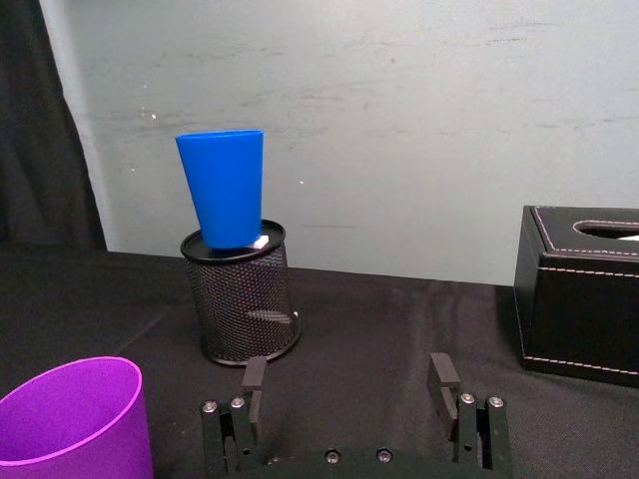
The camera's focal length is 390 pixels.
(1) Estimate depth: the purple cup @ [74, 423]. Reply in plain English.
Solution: The distance between the lens and the purple cup @ [74, 423] is 0.205 metres.
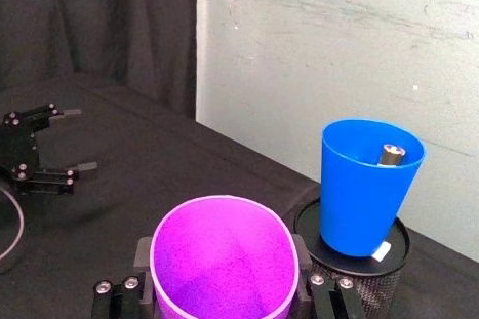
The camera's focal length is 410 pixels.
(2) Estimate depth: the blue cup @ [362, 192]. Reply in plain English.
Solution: The distance between the lens and the blue cup @ [362, 192] is 0.248 metres.
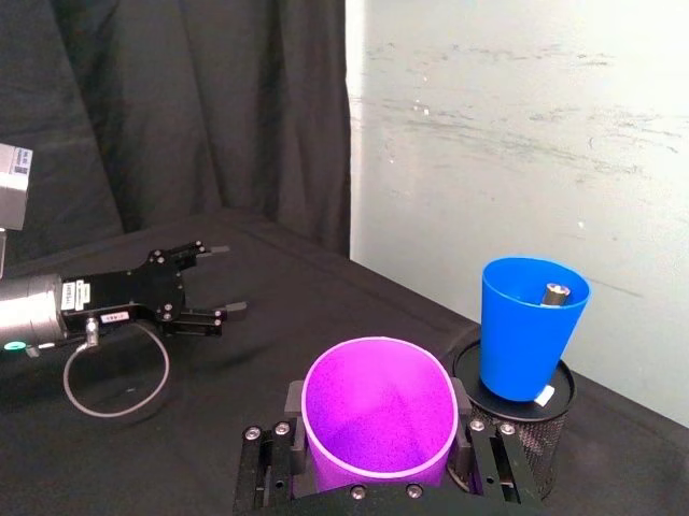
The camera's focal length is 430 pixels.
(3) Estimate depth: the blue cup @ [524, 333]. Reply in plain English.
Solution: The distance between the lens and the blue cup @ [524, 333] is 0.248 metres.
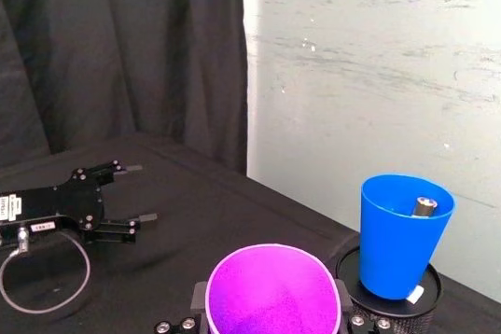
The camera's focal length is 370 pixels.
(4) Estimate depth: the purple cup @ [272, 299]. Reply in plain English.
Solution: The distance between the lens and the purple cup @ [272, 299] is 0.171 metres.
